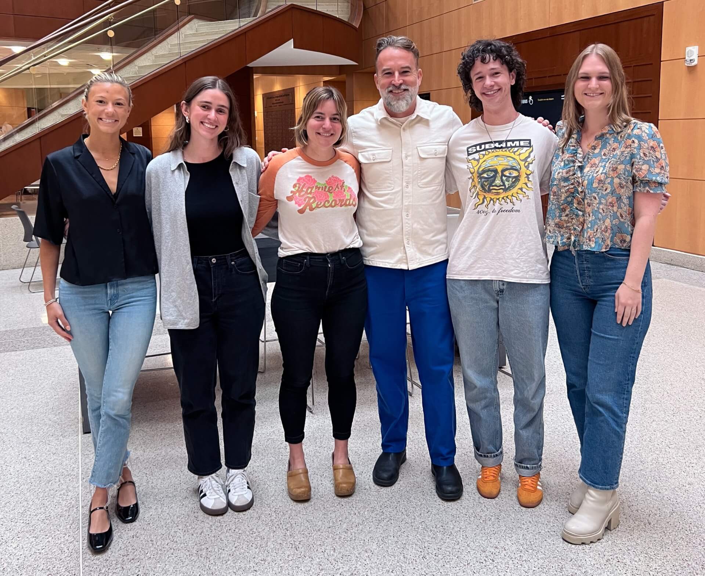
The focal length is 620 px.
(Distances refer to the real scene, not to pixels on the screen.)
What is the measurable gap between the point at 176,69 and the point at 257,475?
787 centimetres

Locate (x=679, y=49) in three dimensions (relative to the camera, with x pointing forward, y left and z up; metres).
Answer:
(6.83, -3.60, 2.63)

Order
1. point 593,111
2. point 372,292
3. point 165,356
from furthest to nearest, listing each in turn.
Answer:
point 165,356, point 372,292, point 593,111

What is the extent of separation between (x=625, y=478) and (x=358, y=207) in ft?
5.42

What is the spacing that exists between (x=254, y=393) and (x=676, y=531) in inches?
66.2

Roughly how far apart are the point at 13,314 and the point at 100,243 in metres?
4.40

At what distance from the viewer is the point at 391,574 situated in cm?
209

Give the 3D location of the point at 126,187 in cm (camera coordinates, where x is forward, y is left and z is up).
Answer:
(226, 82, 37)

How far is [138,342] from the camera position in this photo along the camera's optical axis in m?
2.30

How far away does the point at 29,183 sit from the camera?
27.4 feet

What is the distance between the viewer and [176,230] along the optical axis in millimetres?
2268

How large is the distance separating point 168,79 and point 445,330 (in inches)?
311

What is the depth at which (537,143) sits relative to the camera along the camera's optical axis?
2334 mm

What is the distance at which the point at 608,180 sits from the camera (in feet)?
6.90

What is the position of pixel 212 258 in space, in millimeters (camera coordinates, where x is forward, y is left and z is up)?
(2355, 532, 111)

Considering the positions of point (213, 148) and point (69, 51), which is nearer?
point (213, 148)

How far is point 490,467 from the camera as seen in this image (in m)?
2.58

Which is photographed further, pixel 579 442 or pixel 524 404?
pixel 579 442

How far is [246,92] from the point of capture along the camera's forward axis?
13.9 meters

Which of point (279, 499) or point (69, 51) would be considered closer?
point (279, 499)

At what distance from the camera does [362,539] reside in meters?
2.29

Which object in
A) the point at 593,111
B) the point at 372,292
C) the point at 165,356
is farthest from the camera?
the point at 165,356

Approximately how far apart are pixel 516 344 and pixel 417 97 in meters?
1.07
